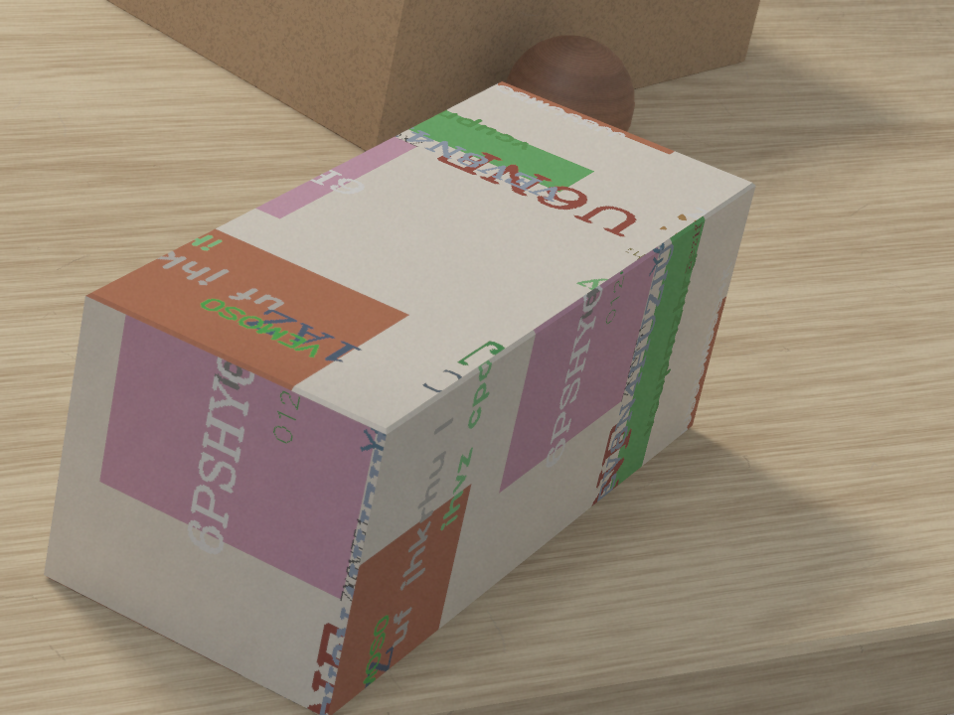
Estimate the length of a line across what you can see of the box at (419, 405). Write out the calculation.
Actual size ≈ 10.4 cm
Edges: (259, 206), (536, 549)
Size in pixels = √((536 - 259)² + (549 - 206)²) = 441 px
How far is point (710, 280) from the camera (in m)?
0.724
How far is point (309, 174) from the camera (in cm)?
85.1
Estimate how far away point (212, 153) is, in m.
0.851
